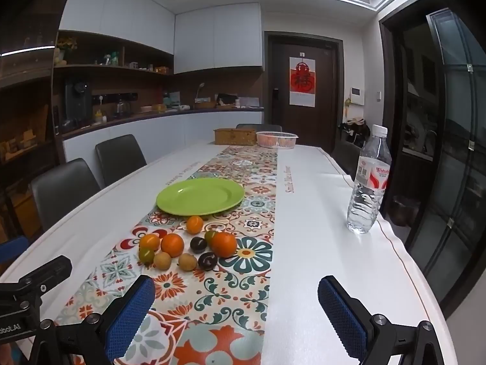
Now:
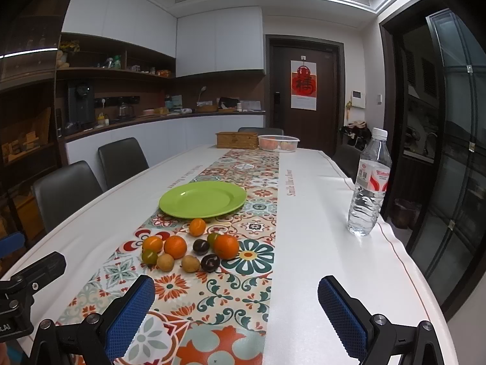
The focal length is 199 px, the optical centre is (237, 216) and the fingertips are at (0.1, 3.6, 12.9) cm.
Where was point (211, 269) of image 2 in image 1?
[209, 267]
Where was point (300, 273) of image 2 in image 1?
[300, 271]
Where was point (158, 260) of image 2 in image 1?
[155, 258]
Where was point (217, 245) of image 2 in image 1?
[215, 243]
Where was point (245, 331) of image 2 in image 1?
[243, 330]
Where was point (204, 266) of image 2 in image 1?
[202, 264]
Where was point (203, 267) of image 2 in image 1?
[200, 265]
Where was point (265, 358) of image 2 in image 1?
[264, 358]
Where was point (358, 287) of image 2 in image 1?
[358, 285]
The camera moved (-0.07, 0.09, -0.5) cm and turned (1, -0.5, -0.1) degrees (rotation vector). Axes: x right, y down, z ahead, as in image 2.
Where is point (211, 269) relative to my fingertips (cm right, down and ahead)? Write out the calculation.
Same point in image 1: (209, 267)
Lens distortion: small
Corrected for the turn = (209, 267) rotated by (-1, 0.5, 0.1) degrees = (211, 271)
Disparity in y = 271 - 269 = 2 px, too small to triangulate
Depth by eye: about 28.5 cm
Right of the camera = (x - centre x) * depth / focal length = (211 - 237) * 28.5 / 199 = -3.7 cm
Down from the camera = (y - centre y) * depth / focal length = (269 - 216) * 28.5 / 199 = 7.6 cm
From the fingertips = (right, down, depth) - fingertips = (-3.7, 7.6, 28.5) - (0.1, 3.6, 12.9) = (-3.8, 4.0, 15.6) cm
Between the fingers? no
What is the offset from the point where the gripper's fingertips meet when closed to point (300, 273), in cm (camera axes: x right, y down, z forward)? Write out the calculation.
Same point in image 1: (300, 271)
Lens distortion: small
Corrected for the turn = (300, 271) rotated by (-1, 0.5, 0.1) degrees = (302, 275)
Disparity in x = 302 - 300 = 2 px, too small to triangulate
Depth by eye: about 28.7 cm
Right of the camera: about 9.9 cm
Down from the camera: about 8.6 cm
From the fingertips = (right, down, depth) - fingertips = (9.9, 8.6, 28.7) - (0.1, 3.6, 12.9) = (9.8, 5.0, 15.8) cm
Between the fingers? no
